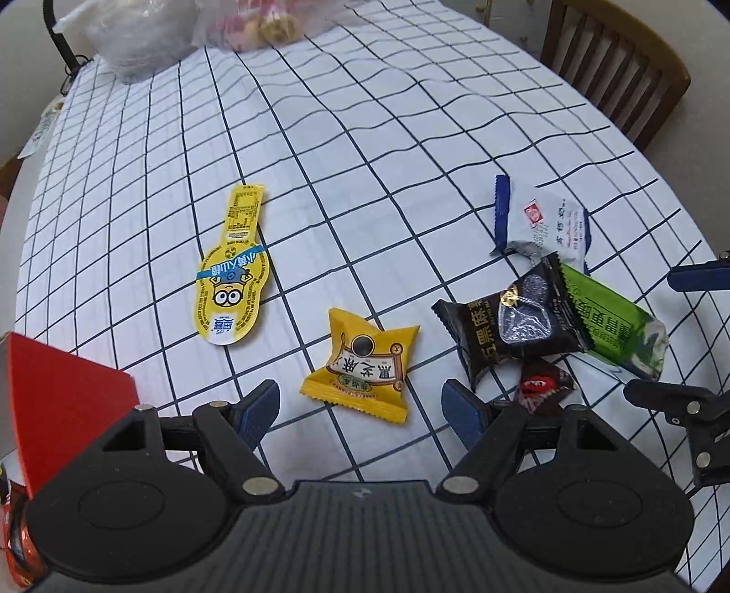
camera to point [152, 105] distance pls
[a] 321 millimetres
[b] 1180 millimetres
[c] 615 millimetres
a
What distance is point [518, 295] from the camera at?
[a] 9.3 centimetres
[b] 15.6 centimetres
b
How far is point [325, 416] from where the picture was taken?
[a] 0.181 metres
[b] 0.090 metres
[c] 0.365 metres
a
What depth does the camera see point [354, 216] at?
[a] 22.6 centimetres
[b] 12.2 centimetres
a
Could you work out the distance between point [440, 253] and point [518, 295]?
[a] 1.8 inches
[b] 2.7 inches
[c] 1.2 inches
b
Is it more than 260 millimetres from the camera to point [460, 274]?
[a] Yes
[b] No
b
